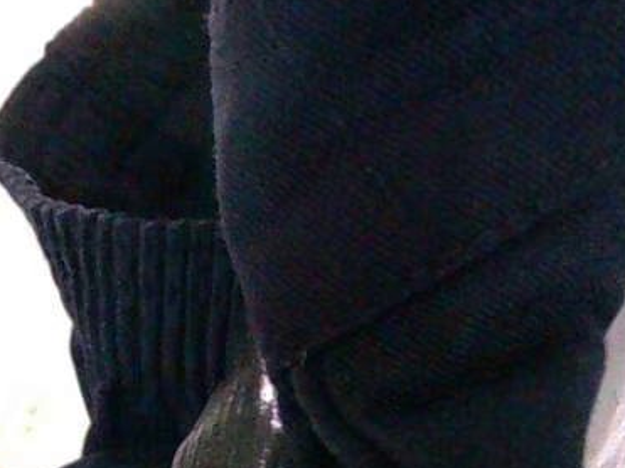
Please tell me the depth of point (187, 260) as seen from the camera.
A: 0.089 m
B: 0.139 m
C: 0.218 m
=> A: 0.089 m
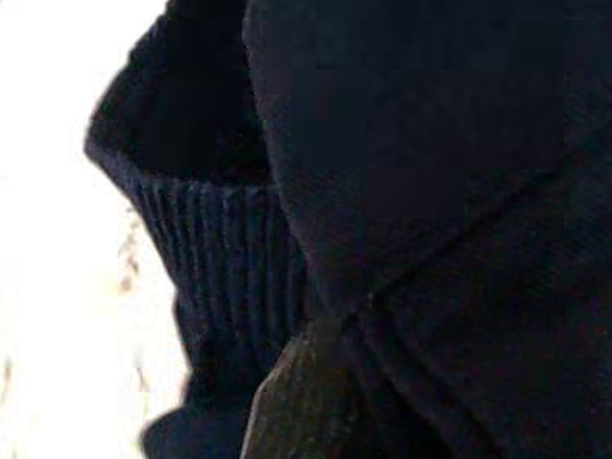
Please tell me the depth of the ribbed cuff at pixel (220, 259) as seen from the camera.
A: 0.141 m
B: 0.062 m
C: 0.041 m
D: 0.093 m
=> D: 0.093 m
